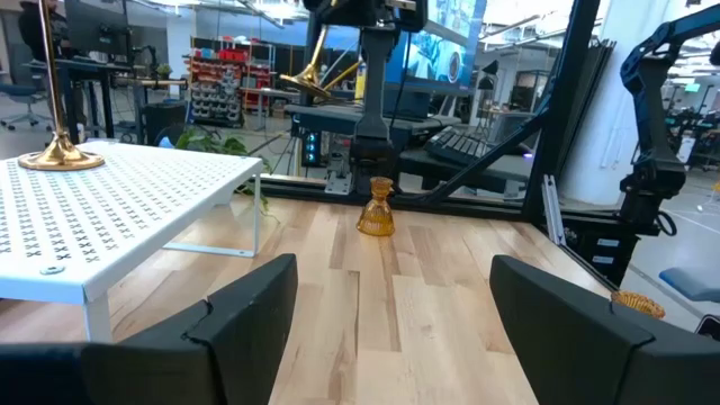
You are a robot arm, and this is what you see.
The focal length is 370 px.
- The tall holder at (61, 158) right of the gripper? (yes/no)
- No
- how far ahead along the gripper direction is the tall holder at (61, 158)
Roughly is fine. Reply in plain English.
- Along the gripper's pointing direction, the tall holder at (61, 158) lies ahead of the fingertips by 0.28 m.
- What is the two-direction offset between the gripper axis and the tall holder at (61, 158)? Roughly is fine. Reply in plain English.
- The in-plane displacement from the gripper axis to the tall holder at (61, 158) amounts to 0.34 m to the left and 0.03 m down.
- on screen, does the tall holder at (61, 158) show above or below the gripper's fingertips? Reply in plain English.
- In the camera image, the tall holder at (61, 158) is above the gripper's fingertips.
